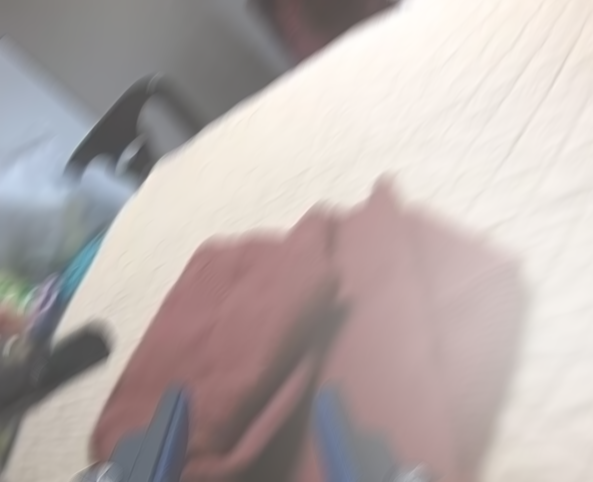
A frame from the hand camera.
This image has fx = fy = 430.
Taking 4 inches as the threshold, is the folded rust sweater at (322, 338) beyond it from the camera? Yes
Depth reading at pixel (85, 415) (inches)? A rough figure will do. 13
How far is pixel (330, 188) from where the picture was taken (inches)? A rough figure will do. 12
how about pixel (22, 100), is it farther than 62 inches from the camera No
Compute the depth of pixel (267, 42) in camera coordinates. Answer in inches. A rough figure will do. 46
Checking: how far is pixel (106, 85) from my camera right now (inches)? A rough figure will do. 49
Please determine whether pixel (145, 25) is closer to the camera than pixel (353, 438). No
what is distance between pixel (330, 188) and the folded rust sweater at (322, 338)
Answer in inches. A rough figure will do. 6
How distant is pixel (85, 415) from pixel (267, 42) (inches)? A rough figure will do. 45
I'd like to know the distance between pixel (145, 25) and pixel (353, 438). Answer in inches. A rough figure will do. 51
